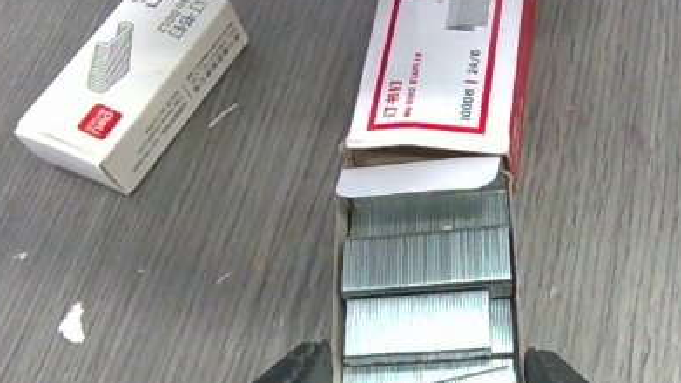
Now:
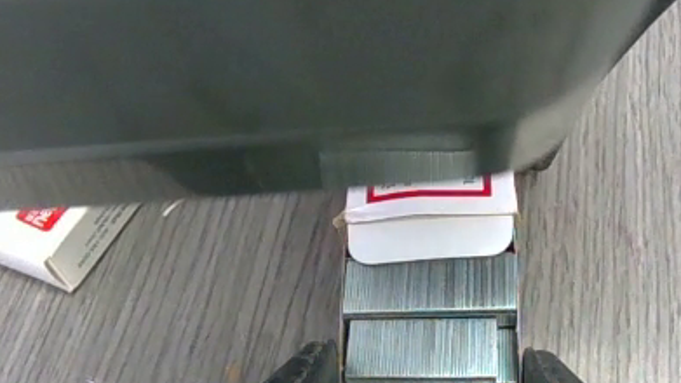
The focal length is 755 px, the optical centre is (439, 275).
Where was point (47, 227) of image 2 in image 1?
[103, 135]
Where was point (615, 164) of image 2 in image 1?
[636, 67]
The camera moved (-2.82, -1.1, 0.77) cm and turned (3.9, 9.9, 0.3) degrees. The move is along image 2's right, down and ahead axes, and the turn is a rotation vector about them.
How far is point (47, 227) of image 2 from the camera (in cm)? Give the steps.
In image 1: (103, 135)
Lens distortion: small
With the camera's turn undone = (103, 135) rotated by (-3.9, -9.9, -0.3) degrees = (-64, 179)
Disparity in x = -64 - 47 = -111 px
Pixels from centre = -64 - 439 = -503 px
Depth = (focal length × move right - pixels from centre × move ahead) / disparity = (755 × (-2.82) - (-503) × 0.77) / (-111) = (-2129.1 - (-387.31)) / (-111) = -1741.79 / (-111) = 15.7 cm
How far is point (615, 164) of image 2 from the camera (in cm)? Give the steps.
In image 1: (636, 67)
Lens distortion: small
With the camera's turn undone = (636, 67) rotated by (-3.9, -9.9, -0.3) degrees = (498, 126)
Disparity in x = 498 - 615 = -117 px
Pixels from centre = 498 - 439 = 59 px
Depth = (focal length × move right - pixels from centre × move ahead) / disparity = (755 × (-2.82) - 59 × 0.77) / (-117) = (-2129.1 - 45.43) / (-117) = -2174.53 / (-117) = 18.6 cm
